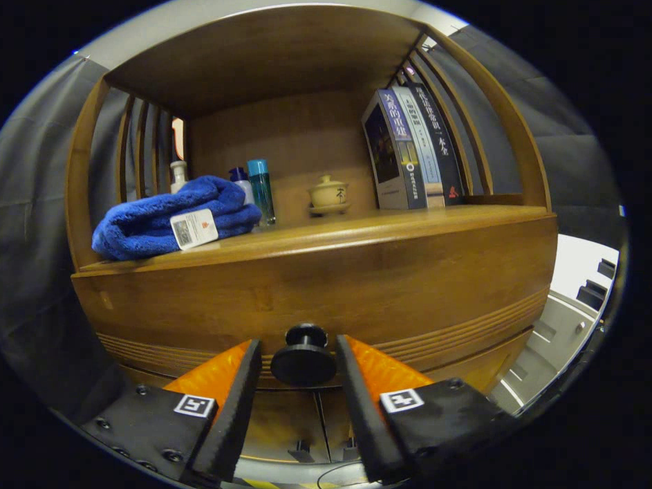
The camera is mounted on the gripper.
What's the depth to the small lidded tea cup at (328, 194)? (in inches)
Roughly 16.9 in.
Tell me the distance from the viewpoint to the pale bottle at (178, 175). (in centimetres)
It's 39.1 cm away.
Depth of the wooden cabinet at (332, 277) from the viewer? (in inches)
6.5 in from the camera.
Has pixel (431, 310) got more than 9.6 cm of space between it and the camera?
yes
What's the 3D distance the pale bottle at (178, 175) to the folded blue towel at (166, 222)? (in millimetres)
Somewhere around 300 mm.
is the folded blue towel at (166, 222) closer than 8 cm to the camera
no
